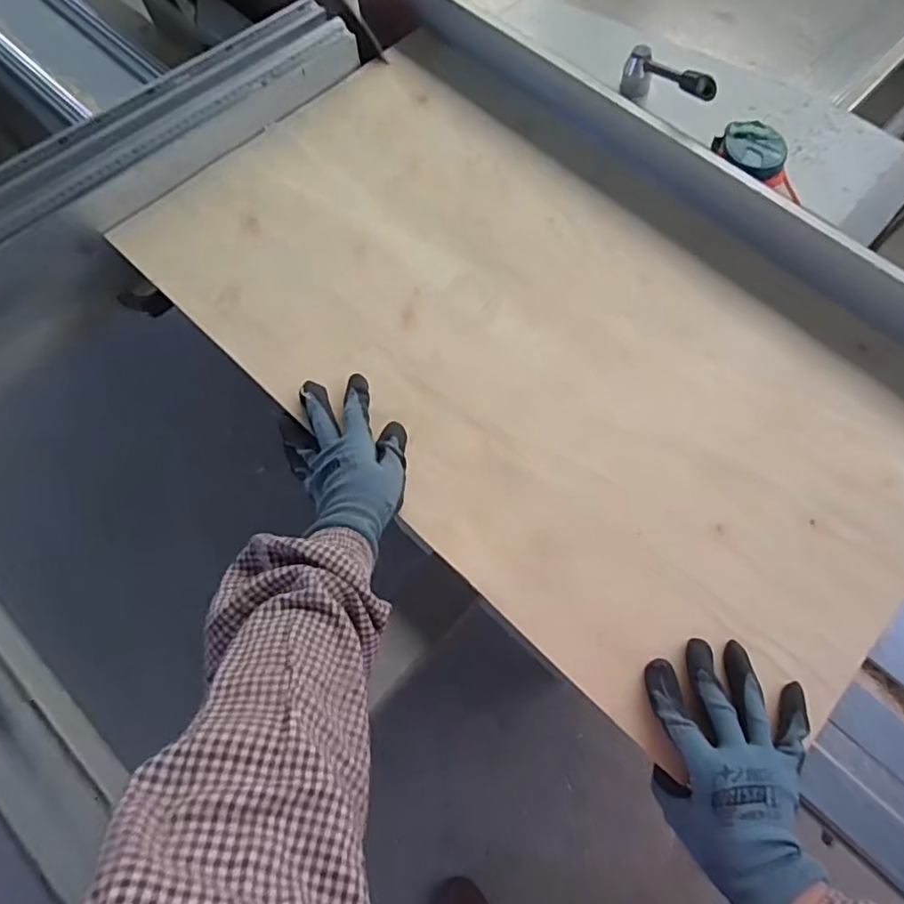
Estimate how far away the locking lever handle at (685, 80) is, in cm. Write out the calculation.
Opposite edges: (627, 58), (714, 99)
Physical size ≈ 10.1 cm
Size in the image = √((714 − 627)² + (99 − 58)²) = 96 px
Focal length ≈ 570 px
Distance = focal length × physical size / size in the image = 570 × 10.1 / 96 = 60.0 cm
